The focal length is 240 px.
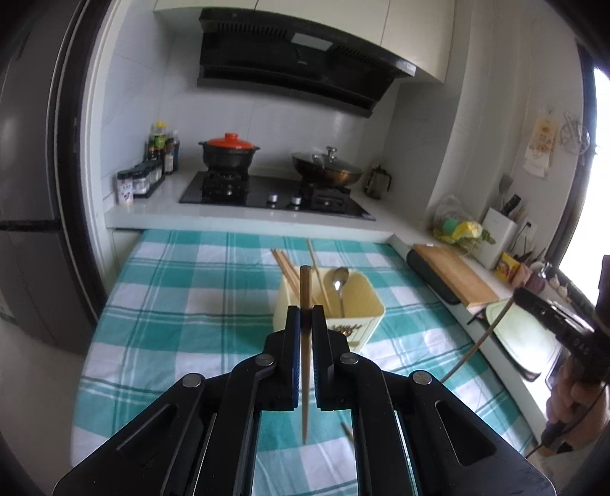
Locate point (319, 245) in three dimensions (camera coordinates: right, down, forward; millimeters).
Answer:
(53, -22, 758)

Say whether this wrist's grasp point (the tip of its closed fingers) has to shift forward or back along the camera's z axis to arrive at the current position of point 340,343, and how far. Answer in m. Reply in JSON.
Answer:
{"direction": "back", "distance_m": 0.041}

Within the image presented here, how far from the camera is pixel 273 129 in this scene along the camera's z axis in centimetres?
109.0

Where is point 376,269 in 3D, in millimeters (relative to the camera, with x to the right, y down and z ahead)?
(234, 55, 723)

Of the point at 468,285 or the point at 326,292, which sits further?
the point at 468,285

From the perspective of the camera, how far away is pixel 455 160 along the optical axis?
0.861 meters

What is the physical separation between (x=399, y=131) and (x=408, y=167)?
0.249 metres

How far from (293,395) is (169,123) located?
127.3 centimetres

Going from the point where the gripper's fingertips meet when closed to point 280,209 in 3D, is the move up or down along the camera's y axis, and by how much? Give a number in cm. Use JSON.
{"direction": "up", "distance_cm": 18.5}

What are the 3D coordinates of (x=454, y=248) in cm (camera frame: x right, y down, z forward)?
(65.6, -1.8, 87.2)

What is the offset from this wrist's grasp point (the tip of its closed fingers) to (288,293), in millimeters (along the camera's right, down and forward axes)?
(-22, 29, 231)

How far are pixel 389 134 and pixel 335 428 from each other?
1.416 m

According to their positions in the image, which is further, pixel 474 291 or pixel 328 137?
pixel 328 137

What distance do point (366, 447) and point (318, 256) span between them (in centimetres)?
67.6

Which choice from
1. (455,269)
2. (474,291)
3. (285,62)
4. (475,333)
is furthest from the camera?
(285,62)

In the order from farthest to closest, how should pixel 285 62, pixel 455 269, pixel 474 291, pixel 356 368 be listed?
pixel 285 62 > pixel 455 269 > pixel 474 291 > pixel 356 368

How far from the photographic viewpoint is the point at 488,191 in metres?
0.792

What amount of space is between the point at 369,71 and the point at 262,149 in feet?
2.220

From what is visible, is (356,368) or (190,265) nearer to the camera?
(356,368)

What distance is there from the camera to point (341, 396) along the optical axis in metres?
0.064

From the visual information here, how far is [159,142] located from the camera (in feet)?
2.724

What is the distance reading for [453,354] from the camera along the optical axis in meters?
0.456

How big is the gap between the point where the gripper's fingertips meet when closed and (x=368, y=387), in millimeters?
73

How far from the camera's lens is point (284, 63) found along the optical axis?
2.563ft

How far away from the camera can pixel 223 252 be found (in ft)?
2.052

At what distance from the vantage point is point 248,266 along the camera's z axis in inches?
23.61

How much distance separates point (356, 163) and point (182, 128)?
0.982m
